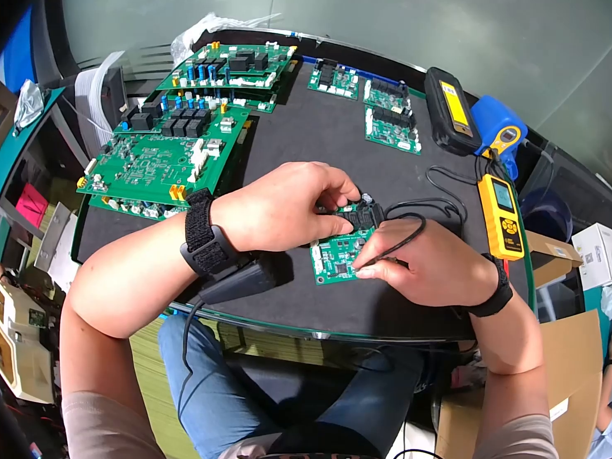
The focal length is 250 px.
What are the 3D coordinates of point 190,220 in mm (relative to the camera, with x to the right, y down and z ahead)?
(-84, -6, 170)

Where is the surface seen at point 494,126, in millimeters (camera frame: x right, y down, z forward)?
(327, -189, 332)

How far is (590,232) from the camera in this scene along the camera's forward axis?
40.3cm

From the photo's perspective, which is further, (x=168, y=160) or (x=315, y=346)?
(x=315, y=346)

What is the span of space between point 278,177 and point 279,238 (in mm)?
47

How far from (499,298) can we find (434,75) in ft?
1.529

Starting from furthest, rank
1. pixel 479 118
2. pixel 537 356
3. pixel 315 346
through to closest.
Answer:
pixel 315 346 > pixel 479 118 > pixel 537 356

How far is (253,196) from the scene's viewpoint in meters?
0.186

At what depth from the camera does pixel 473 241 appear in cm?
30.8

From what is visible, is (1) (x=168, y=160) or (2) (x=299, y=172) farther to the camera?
(1) (x=168, y=160)

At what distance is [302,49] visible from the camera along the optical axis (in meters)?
0.625

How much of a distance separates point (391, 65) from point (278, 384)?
42.98 inches

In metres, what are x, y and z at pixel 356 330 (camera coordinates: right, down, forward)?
(0.049, 0.104, 0.243)

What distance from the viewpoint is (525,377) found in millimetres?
189

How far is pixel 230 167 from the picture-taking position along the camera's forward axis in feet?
0.961

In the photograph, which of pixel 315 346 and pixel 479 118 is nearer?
pixel 479 118

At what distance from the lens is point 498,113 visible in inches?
12.67

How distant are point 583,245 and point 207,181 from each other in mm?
996

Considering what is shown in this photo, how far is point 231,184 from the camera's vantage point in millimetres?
284

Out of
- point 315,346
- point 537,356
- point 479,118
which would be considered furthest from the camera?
point 315,346

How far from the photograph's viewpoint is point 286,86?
1.245ft

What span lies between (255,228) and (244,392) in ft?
1.725

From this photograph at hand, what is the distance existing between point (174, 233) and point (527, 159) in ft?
3.919
